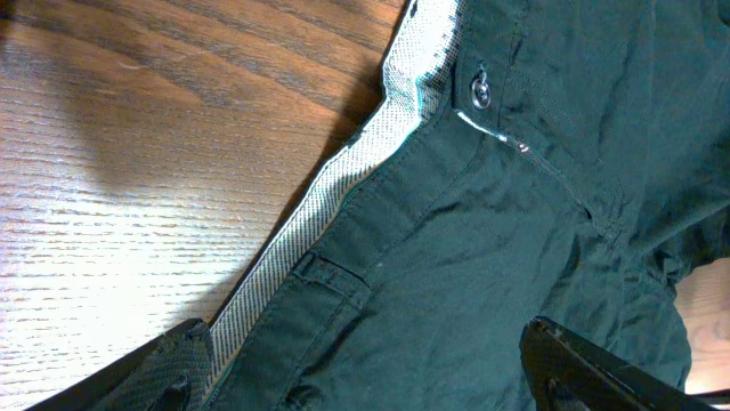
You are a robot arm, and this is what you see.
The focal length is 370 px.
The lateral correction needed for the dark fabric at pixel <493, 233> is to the right.
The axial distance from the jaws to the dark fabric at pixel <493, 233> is 5.0 in.
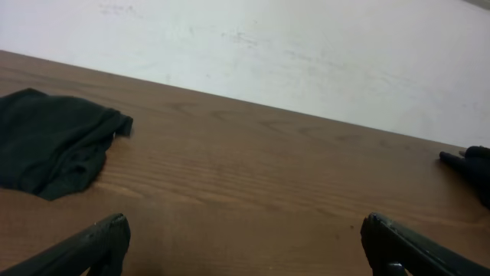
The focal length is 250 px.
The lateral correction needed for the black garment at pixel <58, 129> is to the left.
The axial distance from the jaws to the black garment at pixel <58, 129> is 8.5 in.
